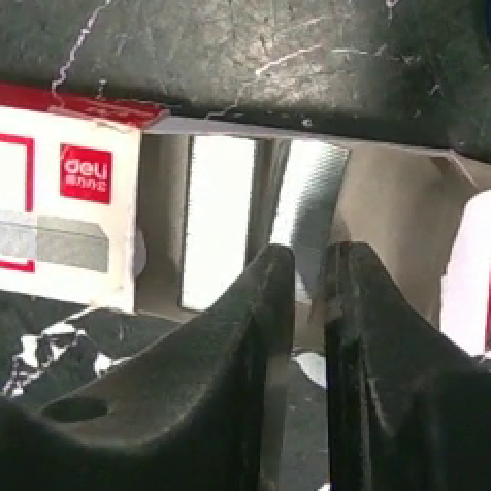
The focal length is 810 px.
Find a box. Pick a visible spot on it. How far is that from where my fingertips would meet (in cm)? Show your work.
Where the fingertips would meet: pixel (310, 258), depth ≈ 14.9 cm
Box: pixel (120, 205), depth ≈ 14.6 cm
Forward = object depth − fingertip depth = 14.6 − 14.9 = -0.3 cm
Right of the fingertips ≈ -3.4 cm
Down from the fingertips ≈ -1.0 cm
Straight-line distance = √(forward² + right² + down²) = √((-0.3)² + (-3.4)² + (-1.0)²) = 3.6 cm
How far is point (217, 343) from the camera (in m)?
0.094
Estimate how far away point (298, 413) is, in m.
0.173
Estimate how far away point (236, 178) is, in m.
0.147
